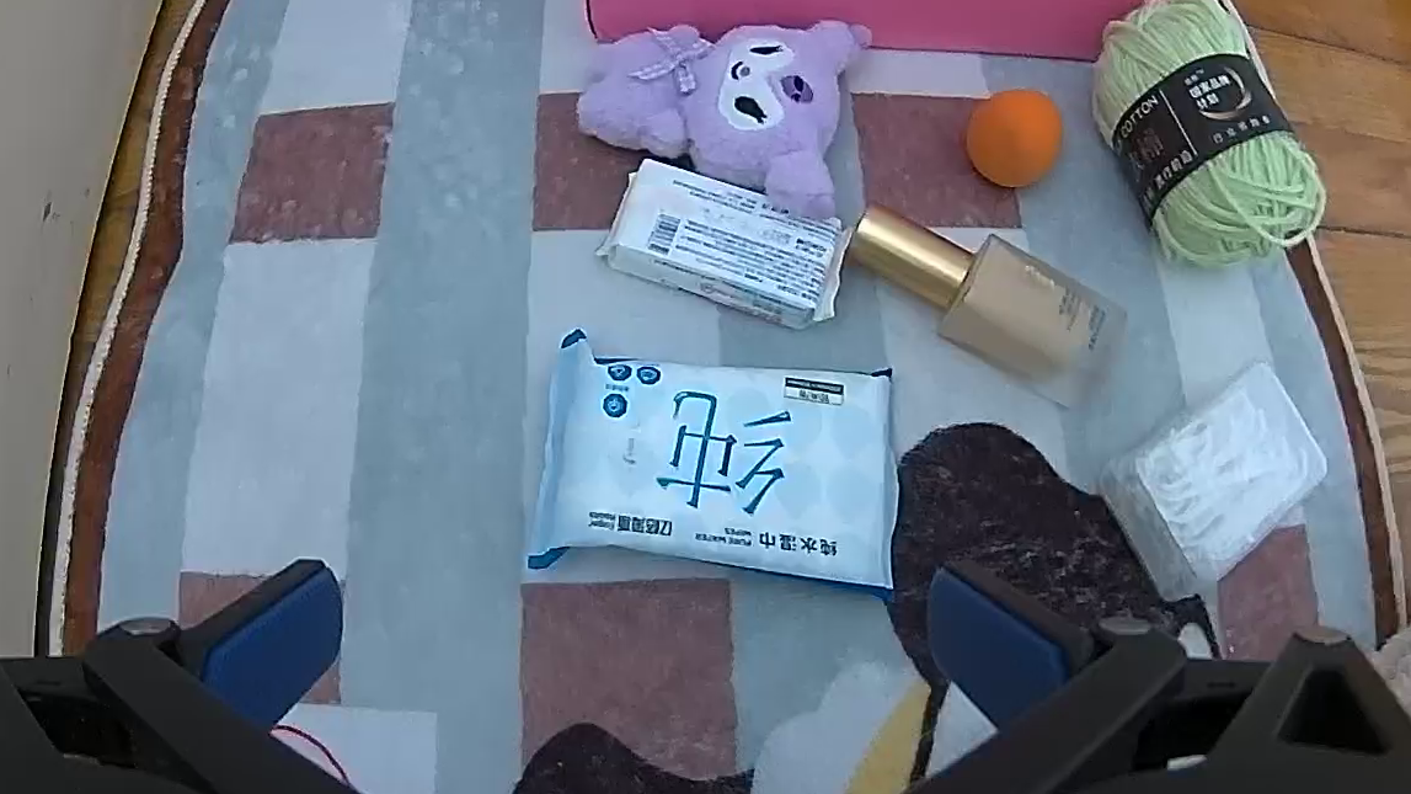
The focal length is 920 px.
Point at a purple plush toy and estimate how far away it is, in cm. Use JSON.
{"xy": [755, 105], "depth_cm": 34.1}
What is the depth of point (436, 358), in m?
0.34
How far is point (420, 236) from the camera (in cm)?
36.3
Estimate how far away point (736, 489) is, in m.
0.30
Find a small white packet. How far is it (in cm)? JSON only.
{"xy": [722, 465], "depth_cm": 30.6}
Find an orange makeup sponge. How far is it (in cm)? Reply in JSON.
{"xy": [1016, 127], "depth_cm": 34.2}
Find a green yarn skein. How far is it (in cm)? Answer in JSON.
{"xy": [1255, 198], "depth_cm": 29.7}
